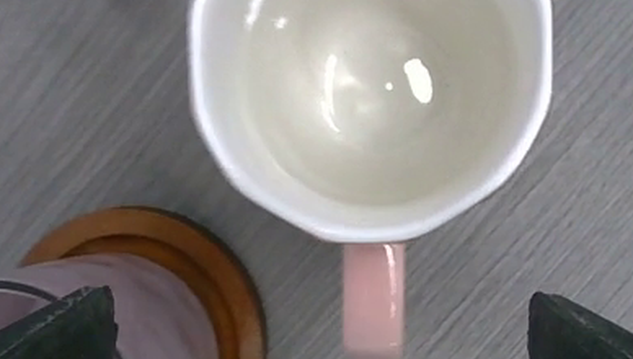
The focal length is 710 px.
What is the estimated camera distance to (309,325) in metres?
0.282

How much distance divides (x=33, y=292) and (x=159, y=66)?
0.119 m

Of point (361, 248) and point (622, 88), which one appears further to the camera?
point (622, 88)

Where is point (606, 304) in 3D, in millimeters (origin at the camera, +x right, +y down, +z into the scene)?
(112, 48, 266)

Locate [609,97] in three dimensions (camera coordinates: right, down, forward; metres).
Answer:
(0.110, -0.031, 0.263)

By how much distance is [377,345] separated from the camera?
171mm

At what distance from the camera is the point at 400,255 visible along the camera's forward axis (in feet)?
0.556

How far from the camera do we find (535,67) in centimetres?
15.3

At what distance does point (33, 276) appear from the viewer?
0.683ft

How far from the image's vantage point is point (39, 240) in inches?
11.26

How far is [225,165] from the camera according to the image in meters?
0.161

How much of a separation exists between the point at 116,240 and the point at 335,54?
0.113 meters

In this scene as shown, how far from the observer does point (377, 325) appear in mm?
170

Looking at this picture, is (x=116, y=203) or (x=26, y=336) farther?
(x=116, y=203)

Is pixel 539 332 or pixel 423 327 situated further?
pixel 423 327

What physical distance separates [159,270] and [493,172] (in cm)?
15.5

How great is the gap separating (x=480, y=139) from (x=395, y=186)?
24mm

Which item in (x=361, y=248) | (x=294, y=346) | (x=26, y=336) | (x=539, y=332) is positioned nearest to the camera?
(x=26, y=336)

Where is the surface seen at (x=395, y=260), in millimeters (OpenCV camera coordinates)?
(19, 19, 168)

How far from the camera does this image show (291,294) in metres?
0.282

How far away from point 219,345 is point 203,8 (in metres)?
0.156

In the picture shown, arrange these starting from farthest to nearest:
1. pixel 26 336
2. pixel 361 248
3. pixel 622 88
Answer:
pixel 622 88 > pixel 361 248 > pixel 26 336

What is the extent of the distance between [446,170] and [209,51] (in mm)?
63
